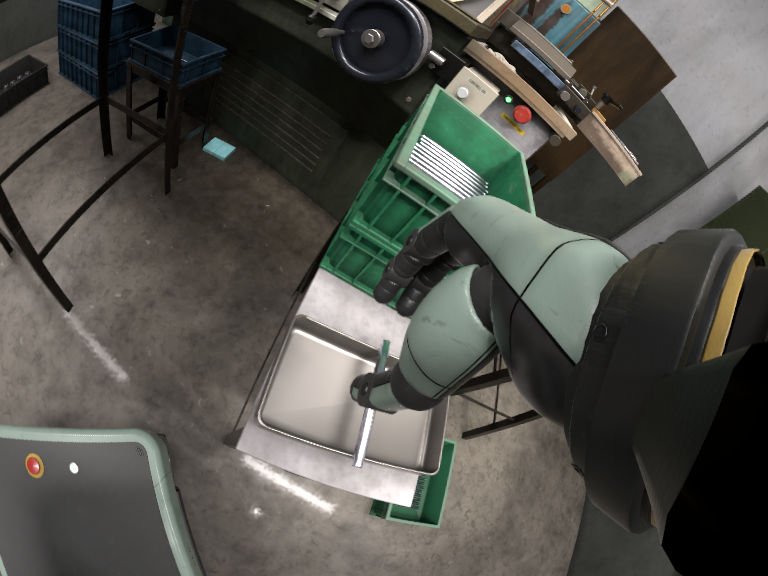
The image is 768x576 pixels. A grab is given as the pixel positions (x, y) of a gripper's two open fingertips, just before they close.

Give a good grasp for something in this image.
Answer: [[27, 445], [42, 485]]

